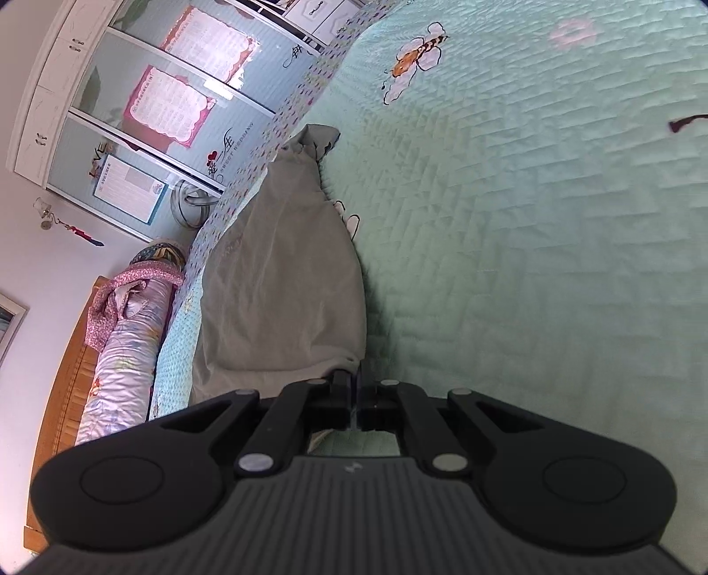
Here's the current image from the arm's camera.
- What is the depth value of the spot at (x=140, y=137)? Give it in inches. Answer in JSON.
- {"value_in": 74.4}
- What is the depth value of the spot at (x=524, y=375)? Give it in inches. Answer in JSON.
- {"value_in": 5.3}
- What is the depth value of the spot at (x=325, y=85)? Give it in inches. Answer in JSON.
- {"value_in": 31.4}
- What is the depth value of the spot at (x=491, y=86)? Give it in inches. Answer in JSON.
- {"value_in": 9.1}
